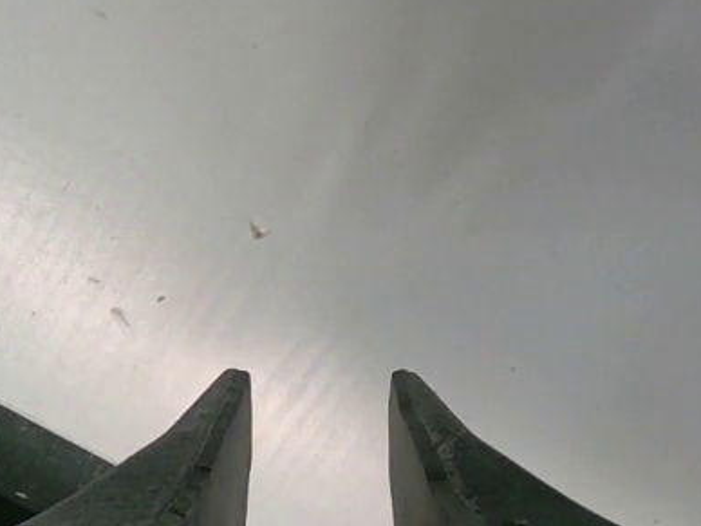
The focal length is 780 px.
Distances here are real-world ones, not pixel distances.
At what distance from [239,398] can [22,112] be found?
86mm

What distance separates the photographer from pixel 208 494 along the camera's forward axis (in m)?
0.087

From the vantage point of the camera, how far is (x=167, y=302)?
7.12 inches

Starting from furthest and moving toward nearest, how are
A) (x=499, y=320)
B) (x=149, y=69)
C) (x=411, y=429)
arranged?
(x=499, y=320) > (x=149, y=69) > (x=411, y=429)

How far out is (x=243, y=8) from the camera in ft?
0.544

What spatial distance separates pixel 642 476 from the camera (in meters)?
0.207

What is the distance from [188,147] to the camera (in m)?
0.172

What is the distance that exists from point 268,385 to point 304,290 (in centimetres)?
2.6

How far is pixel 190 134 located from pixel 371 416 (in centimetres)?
8.1

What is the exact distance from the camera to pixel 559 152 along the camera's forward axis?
0.595 feet

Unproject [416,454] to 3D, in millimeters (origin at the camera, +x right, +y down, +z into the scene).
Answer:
(9, 25, 102)

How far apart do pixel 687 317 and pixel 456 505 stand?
5.30 inches

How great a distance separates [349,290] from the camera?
0.606 ft

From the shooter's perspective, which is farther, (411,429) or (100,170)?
(100,170)

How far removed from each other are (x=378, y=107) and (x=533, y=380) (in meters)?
0.078

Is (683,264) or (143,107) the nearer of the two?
(143,107)

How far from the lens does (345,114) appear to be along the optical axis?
0.174 meters

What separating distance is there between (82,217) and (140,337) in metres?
0.031

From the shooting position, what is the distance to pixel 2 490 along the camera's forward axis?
0.679 ft

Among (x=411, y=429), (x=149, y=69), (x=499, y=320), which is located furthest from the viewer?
(x=499, y=320)

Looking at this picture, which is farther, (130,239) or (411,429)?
(130,239)

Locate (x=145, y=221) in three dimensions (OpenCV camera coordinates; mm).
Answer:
(-47, -9, 175)

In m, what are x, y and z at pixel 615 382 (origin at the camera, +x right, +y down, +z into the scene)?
(0.067, 0.030, 0.199)
